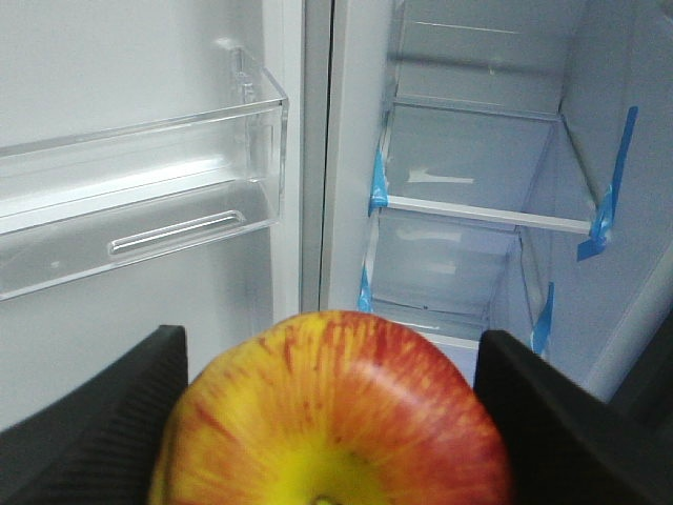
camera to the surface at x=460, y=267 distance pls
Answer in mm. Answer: 1111 mm
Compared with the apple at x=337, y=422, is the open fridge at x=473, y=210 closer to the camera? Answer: no
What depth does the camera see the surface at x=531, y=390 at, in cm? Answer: 9.1 cm
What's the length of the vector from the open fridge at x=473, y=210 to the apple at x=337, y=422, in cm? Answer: 58.4 cm
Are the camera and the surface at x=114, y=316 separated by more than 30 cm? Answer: yes
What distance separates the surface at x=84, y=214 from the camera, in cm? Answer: 30.7 cm
